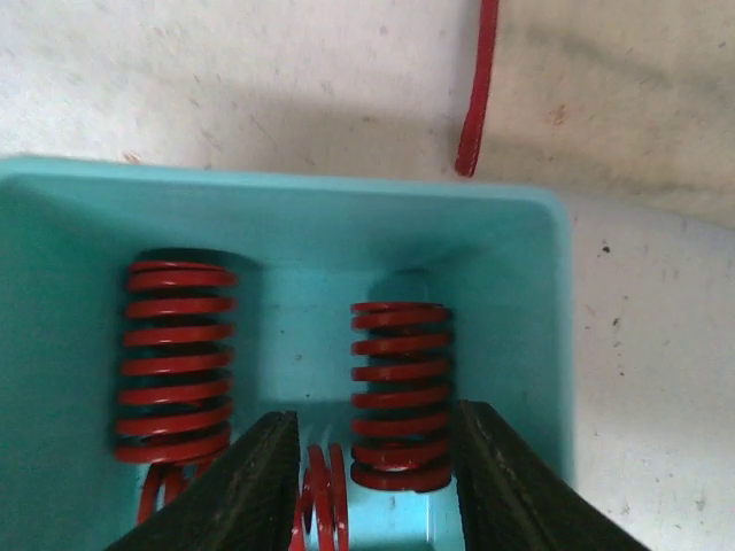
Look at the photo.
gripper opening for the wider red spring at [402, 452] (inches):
1.1
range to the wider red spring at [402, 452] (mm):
120
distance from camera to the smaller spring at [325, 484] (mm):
117
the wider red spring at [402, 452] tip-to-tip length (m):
0.051
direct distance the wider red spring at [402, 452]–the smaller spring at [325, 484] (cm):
2.2
